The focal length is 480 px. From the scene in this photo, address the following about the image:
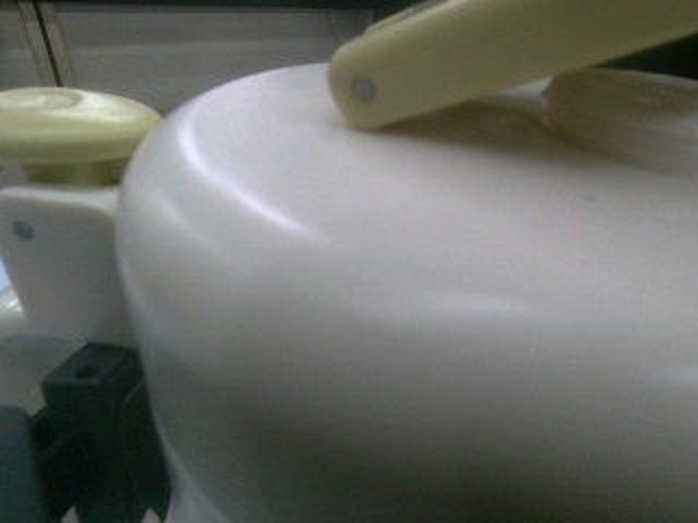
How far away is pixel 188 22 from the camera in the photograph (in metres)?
1.245

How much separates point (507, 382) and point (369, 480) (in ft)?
0.060

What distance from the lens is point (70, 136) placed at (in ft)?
0.264

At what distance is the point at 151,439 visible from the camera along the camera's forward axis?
76 millimetres

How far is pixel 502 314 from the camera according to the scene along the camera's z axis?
47mm

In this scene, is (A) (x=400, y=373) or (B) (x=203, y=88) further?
(B) (x=203, y=88)

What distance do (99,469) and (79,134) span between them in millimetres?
53

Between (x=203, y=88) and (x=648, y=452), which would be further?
(x=203, y=88)

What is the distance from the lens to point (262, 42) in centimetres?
136.3

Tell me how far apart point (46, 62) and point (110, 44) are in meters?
0.141

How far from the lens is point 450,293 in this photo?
49 mm

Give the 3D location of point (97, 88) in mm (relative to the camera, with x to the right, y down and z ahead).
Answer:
(-607, -421, 1204)

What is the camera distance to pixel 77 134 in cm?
8.1

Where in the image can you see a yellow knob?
(53, 123)

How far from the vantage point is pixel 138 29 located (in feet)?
3.927

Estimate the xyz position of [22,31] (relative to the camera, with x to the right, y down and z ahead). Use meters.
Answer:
(-0.688, -0.489, 1.069)

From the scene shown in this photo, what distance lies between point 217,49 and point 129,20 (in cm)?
21.3
